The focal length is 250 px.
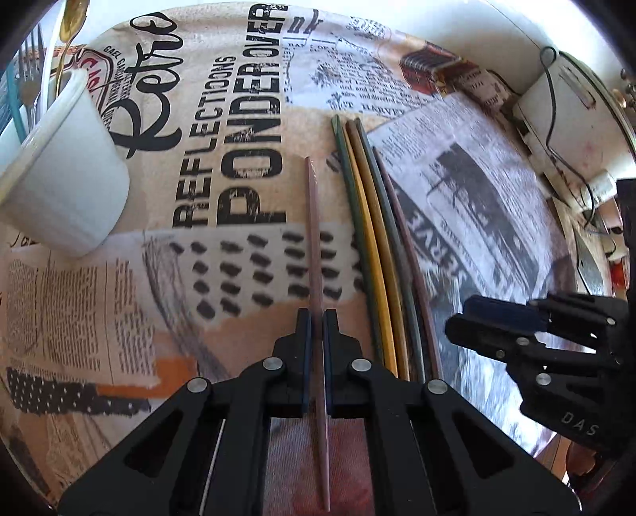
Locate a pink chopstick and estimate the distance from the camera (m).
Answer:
(313,237), 0.140 m

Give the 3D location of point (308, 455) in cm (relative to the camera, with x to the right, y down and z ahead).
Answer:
(-0.6, 11.1, 10.1)

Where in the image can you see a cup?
(68, 182)

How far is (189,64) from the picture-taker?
0.172 metres

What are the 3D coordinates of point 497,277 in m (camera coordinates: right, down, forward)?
(0.151, 0.018, 0.165)

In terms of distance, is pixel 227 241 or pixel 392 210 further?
pixel 392 210

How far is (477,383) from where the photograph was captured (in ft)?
0.440

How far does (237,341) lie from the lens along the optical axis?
0.115m

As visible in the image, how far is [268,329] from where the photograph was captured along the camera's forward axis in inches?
4.74

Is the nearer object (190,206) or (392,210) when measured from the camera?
(190,206)

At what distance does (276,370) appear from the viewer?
7.4 centimetres

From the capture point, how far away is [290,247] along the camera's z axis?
0.447 feet

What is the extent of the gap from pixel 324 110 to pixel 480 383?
0.818ft

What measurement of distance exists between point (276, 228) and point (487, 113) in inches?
14.98

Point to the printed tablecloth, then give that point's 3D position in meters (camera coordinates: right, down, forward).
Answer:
(119, 301), at (-0.114, 0.027, 0.104)

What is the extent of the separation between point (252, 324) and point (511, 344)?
128mm

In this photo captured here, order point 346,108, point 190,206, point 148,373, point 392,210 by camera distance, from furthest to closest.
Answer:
point 346,108
point 392,210
point 190,206
point 148,373

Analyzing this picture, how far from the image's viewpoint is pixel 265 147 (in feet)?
0.505

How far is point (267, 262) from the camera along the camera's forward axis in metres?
0.131

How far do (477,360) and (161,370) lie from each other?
0.205 meters
